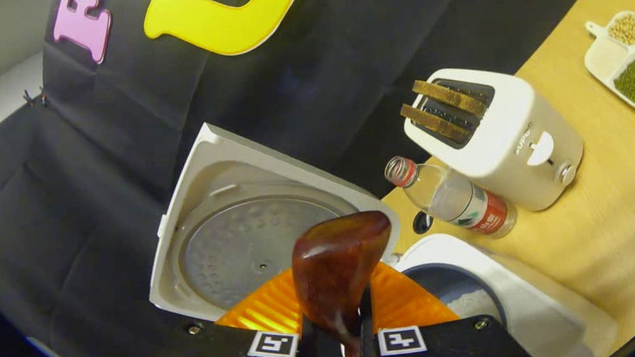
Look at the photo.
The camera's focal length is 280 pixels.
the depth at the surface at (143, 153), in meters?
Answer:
Around 0.660 meters
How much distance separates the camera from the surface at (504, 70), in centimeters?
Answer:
Around 40.7 centimeters
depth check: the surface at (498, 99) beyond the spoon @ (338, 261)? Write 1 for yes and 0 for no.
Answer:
1
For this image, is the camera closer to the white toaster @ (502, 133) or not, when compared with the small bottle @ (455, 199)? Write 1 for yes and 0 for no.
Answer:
1
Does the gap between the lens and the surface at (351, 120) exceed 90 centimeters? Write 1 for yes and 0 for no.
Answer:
0
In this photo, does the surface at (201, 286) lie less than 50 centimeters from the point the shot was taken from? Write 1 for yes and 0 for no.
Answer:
1
